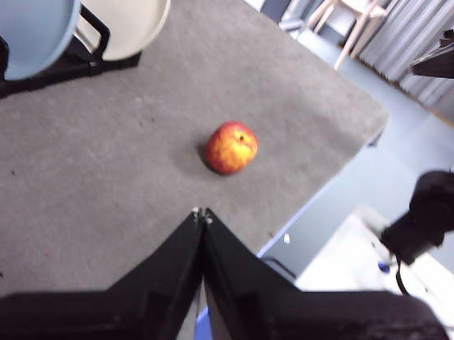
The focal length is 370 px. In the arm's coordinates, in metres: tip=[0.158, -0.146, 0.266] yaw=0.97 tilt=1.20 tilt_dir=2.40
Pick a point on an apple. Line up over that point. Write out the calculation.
Apple: at (231, 148)
Spot straight below the gripper: below the picture
Offset right in the picture ≈ 0.122 m
Offset up in the picture ≈ 0.293 m
Picture right, in the arm's axes = (cos(yaw), sin(yaw)) = (cos(0.97), sin(0.97)) = (0.565, 0.825)
Picture up, in the arm's axes = (-sin(yaw), cos(yaw)) = (-0.825, 0.565)
Move = offset right * picture right + offset up * picture up = 0.122 * (0.565, 0.825) + 0.293 * (-0.825, 0.565) = (-0.173, 0.266) m
Target = tip + move = (0.158, -0.146) + (-0.173, 0.266) = (-0.015, 0.120) m
Distance to move = sqrt((-0.173)^2 + 0.266^2) = 0.317 m
Lined up before moving (within 0.02 m)? 0.317 >= 0.02, so no
